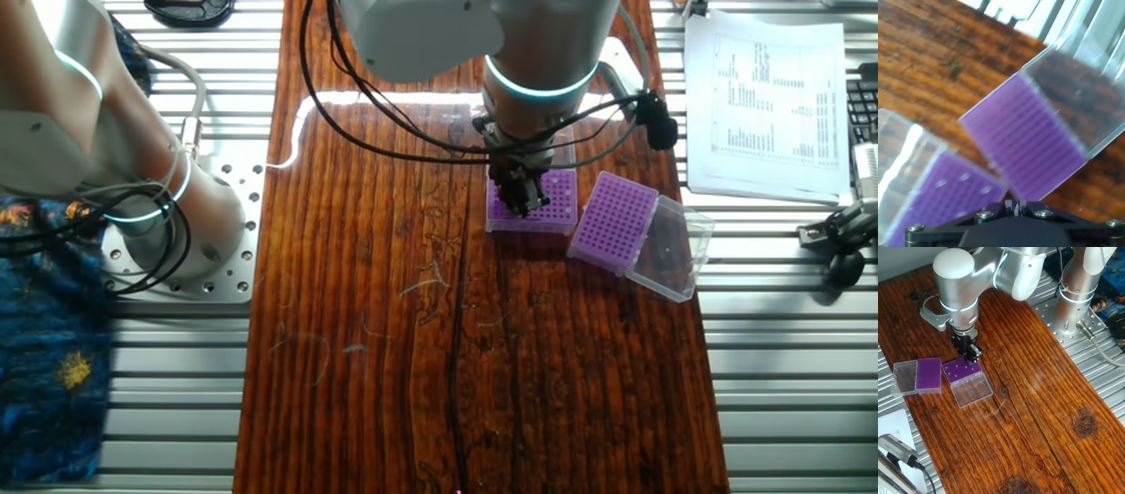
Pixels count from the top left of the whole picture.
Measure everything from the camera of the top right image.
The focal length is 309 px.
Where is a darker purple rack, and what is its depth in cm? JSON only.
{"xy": [1023, 143], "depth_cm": 32.8}
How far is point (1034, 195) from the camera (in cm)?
32.6
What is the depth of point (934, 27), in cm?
37.1
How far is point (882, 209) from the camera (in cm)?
37.0
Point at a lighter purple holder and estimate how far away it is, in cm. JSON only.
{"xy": [940, 199], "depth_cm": 32.8}
